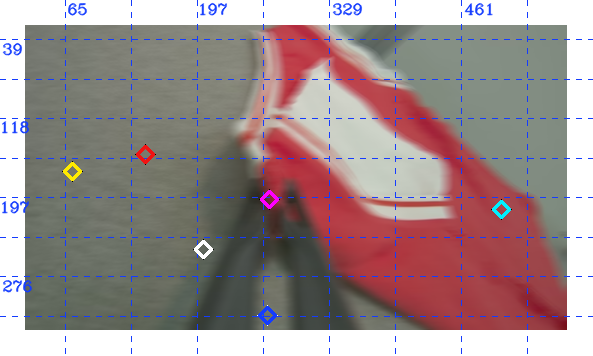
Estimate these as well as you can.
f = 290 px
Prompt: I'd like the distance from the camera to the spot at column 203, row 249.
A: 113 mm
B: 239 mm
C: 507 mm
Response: A

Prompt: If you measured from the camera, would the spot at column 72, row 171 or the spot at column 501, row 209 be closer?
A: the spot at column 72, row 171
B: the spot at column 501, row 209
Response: A

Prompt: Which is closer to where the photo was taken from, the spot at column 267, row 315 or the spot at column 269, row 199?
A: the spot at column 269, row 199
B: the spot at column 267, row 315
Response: A

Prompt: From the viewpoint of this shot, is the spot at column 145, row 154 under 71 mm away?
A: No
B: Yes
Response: A

